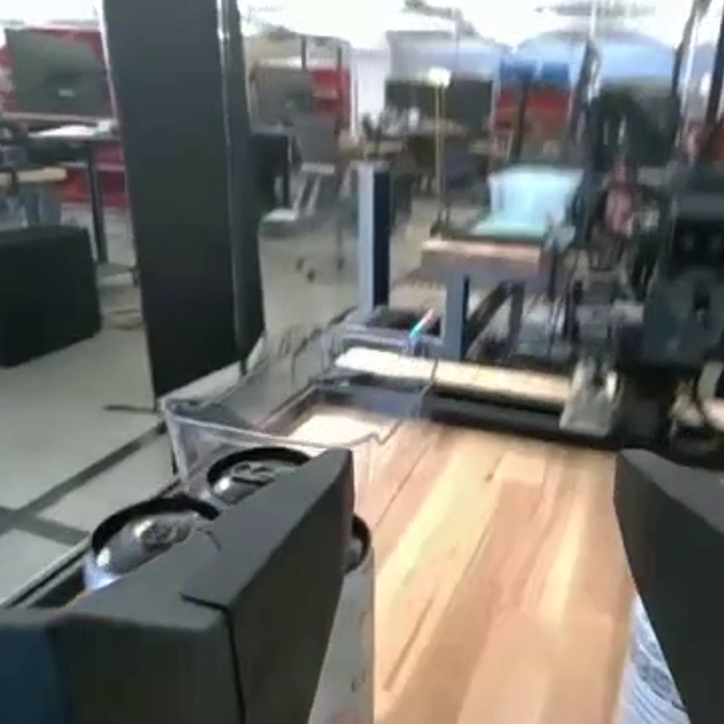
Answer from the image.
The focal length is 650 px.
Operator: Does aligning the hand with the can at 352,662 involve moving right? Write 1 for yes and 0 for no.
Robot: 0
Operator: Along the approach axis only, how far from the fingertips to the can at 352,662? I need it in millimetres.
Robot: roughly 110 millimetres
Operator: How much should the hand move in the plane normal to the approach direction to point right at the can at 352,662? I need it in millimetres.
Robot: 44 millimetres left, then 146 millimetres down
